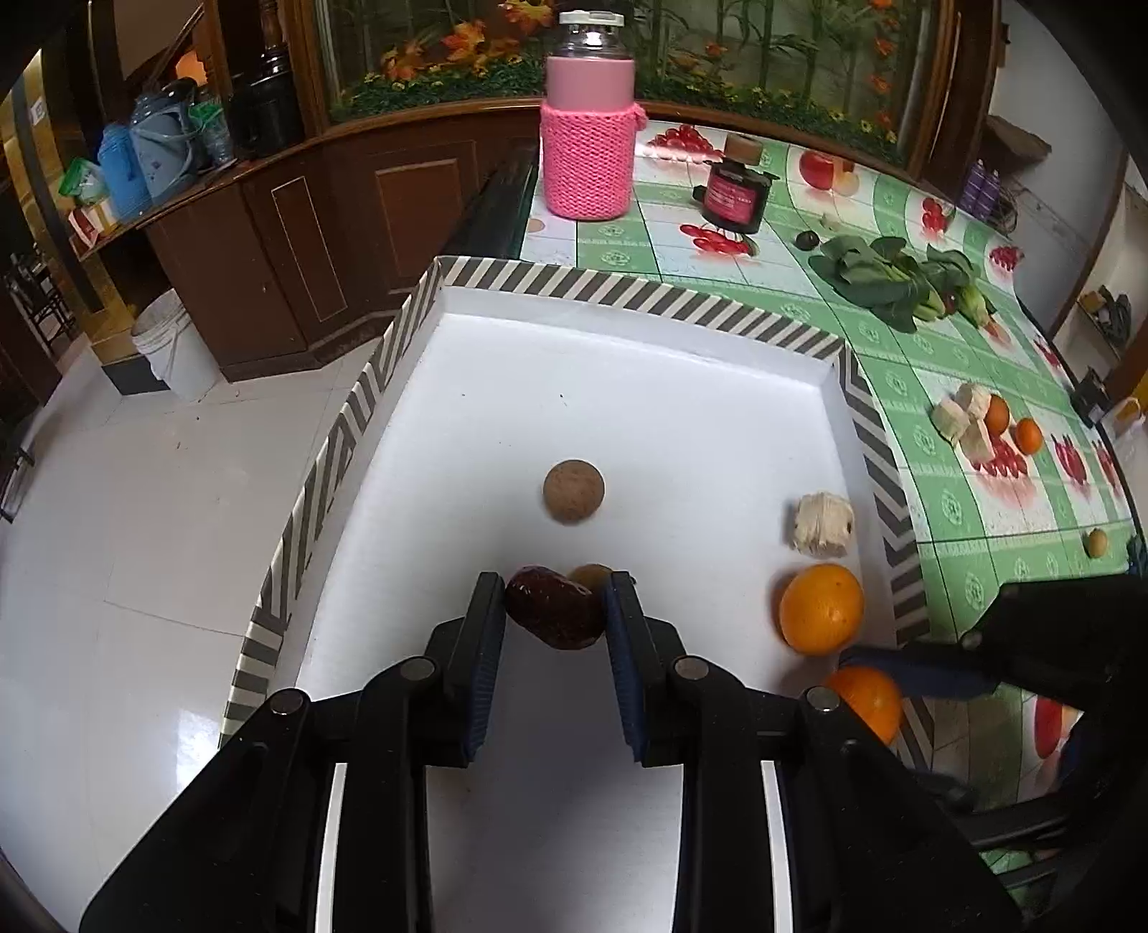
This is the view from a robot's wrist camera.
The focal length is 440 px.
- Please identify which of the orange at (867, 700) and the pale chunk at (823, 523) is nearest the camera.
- The orange sits closer.
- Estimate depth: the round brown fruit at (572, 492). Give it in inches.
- Approximately 6.0 in.
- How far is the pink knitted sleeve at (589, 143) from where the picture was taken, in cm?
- The depth is 26.7 cm.
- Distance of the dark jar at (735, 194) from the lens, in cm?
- Roughly 30.5 cm from the viewpoint.
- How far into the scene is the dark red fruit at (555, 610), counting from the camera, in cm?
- It's about 11.3 cm away.
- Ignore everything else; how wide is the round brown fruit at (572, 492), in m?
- Something like 0.022 m.
